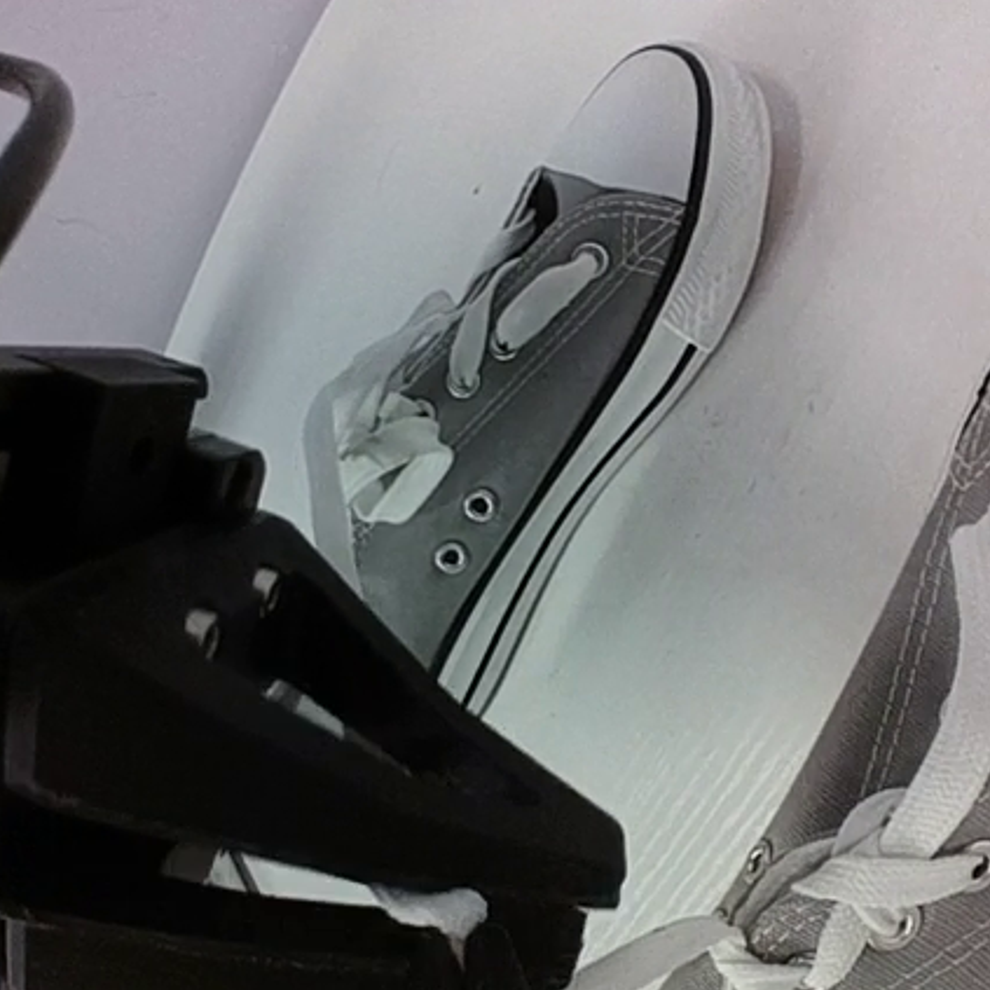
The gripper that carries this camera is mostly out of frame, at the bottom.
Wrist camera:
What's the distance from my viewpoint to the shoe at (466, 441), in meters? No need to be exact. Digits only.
0.22
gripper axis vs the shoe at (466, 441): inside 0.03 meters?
yes
